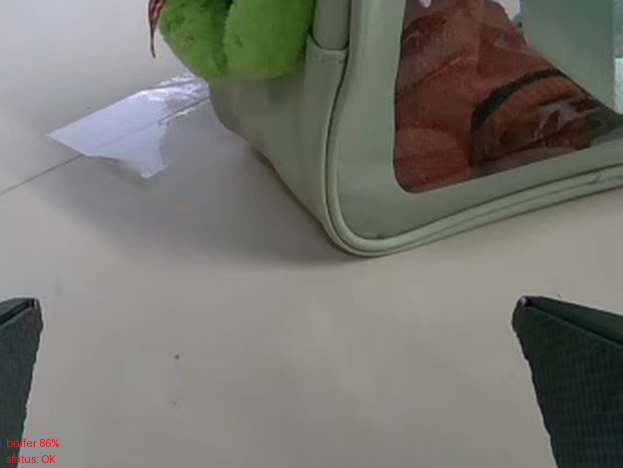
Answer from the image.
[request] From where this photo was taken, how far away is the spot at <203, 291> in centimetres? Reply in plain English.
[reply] The distance from the camera to the spot at <203, 291> is 22.6 cm.
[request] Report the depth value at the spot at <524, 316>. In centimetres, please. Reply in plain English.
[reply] From where the picture was taken, the spot at <524, 316> is about 10.4 cm away.
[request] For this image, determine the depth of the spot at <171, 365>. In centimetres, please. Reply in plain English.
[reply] The estimated depth of the spot at <171, 365> from the camera is 20.0 cm.
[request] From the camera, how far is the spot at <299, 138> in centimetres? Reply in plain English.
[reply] The z-distance from the camera to the spot at <299, 138> is 23.8 cm.
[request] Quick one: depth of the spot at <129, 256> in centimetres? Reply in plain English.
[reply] The depth of the spot at <129, 256> is 24.1 cm.
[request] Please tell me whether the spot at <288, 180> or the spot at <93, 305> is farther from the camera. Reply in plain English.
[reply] Of the spot at <288, 180> and the spot at <93, 305>, the one sitting further away is the spot at <288, 180>.
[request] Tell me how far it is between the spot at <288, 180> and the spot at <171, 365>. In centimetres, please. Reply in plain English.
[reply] Measured point to point, the spot at <288, 180> and the spot at <171, 365> are 8.8 cm apart.
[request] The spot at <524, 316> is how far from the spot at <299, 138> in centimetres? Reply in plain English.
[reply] The spot at <524, 316> lies at a distance from the spot at <299, 138> of about 14.5 cm.
